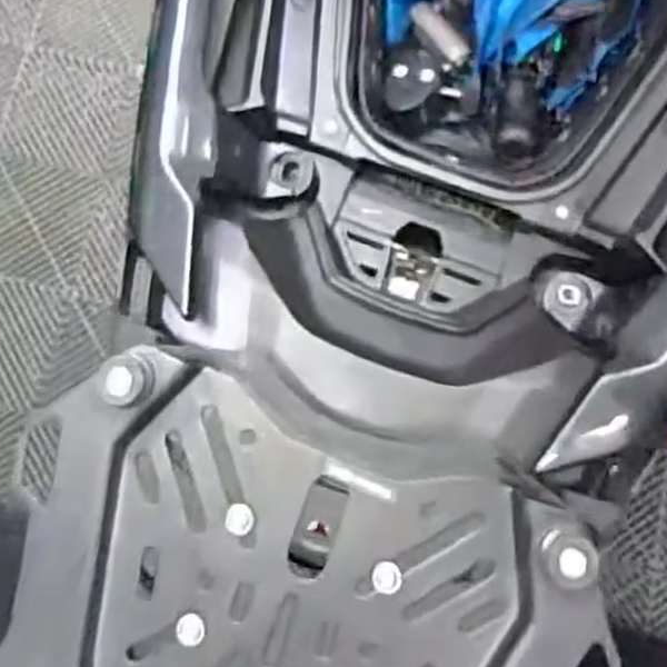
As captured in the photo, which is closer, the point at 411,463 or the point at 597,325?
the point at 411,463

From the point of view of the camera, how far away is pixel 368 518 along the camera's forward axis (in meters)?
0.427

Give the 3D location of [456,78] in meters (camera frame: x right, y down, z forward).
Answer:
(0.098, -0.203, 0.627)

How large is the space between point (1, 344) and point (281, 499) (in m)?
1.134

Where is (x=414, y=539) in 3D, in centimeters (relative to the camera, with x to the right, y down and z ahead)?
(4.0, 9.6, 42.6)

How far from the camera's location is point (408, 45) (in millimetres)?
644

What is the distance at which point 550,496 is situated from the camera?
425mm

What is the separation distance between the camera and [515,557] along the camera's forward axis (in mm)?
423

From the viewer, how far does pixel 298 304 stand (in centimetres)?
49.4

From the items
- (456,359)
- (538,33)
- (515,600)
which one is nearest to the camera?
(515,600)

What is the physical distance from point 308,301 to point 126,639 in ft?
0.638

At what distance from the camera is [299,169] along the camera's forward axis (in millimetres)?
526

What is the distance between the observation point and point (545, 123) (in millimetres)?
582

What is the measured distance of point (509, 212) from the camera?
1.744 feet

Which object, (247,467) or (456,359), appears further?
(456,359)

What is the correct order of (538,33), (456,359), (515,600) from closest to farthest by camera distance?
(515,600) < (456,359) < (538,33)

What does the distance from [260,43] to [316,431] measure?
0.261 m

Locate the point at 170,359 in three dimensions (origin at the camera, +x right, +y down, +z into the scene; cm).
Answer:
(-8.0, 1.0, 41.9)

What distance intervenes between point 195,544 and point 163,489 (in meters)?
0.030

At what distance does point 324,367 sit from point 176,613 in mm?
146

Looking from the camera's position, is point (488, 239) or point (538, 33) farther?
point (538, 33)

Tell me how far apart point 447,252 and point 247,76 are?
17.4cm

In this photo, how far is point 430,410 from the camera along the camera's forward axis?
0.487 meters
